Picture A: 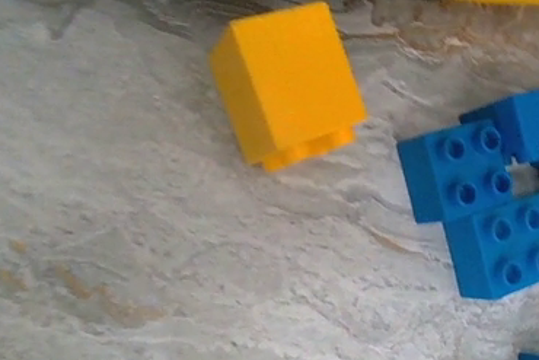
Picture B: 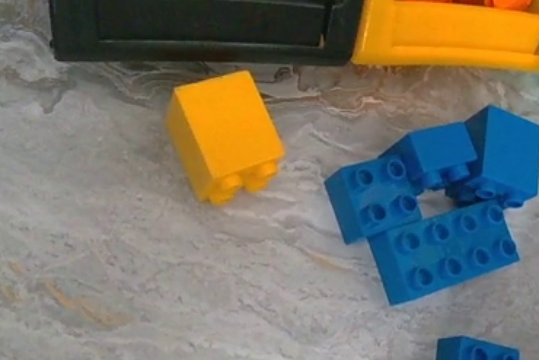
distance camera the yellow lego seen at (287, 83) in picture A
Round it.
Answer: Close to 16 cm.
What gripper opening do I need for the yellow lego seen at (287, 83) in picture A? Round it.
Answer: Best guess: 4 cm.
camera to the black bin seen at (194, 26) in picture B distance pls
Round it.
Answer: Maybe 22 cm.
